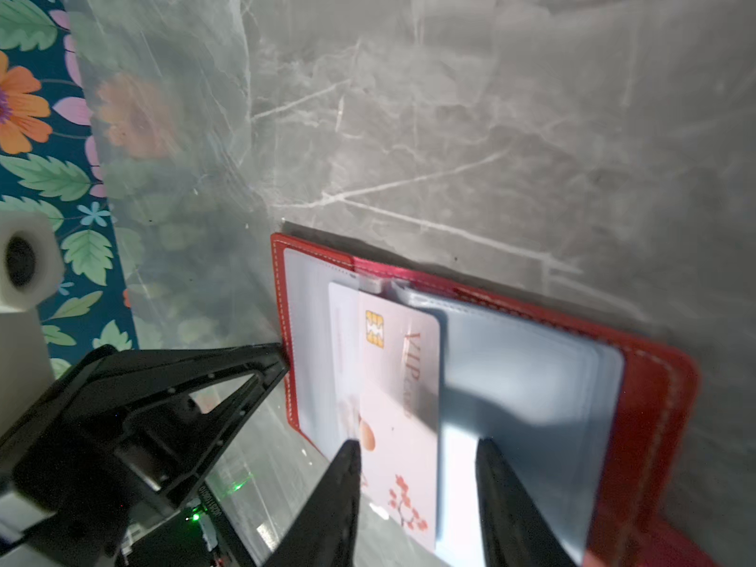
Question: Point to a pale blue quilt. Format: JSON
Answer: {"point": null}

